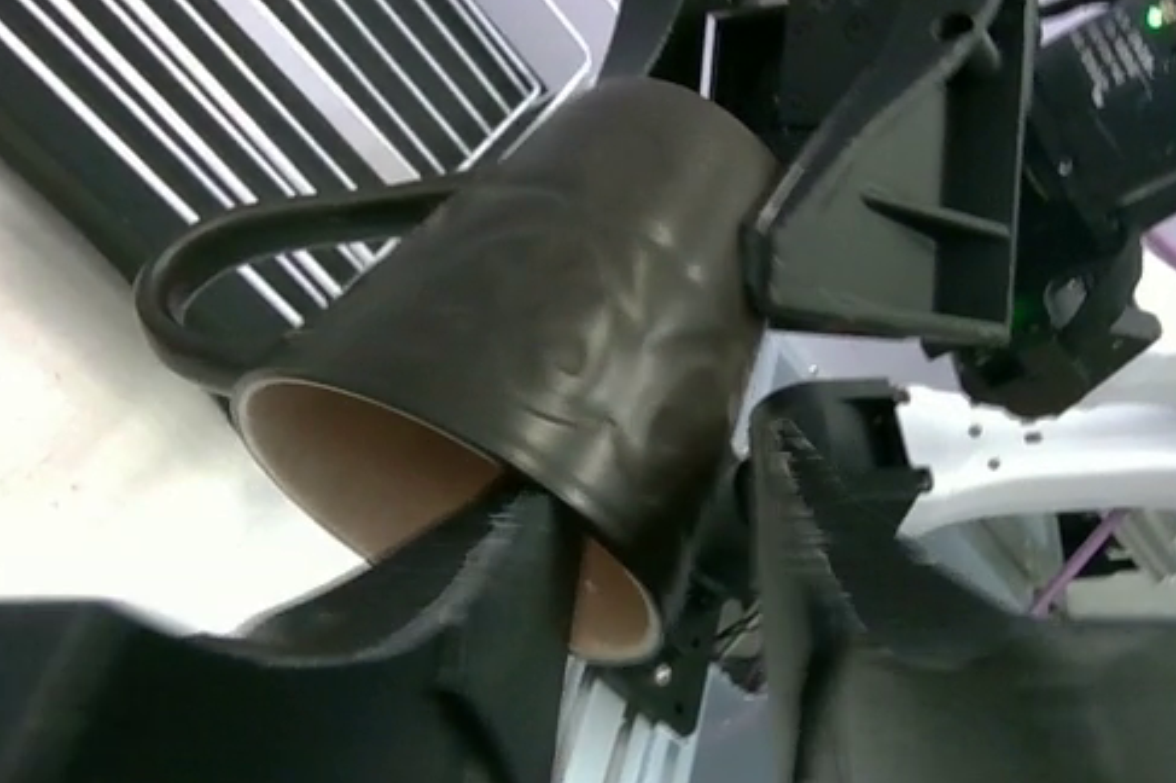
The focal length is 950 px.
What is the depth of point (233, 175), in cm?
34.5
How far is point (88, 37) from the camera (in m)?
0.322
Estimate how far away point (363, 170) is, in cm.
40.1
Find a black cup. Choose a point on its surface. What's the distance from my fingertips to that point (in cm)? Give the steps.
Where the fingertips would meet: at (663, 487), depth ≈ 14.8 cm
Black cup: at (559, 329), depth ≈ 12.3 cm
Ahead = object depth − fingertip depth = 12.3 − 14.8 = -2.5 cm
Right of the fingertips ≈ -1.2 cm
Down from the fingertips ≈ -2.5 cm
Straight-line distance = √(ahead² + right² + down²) = √((-2.5)² + (-1.2)² + (-2.5)²) = 3.7 cm
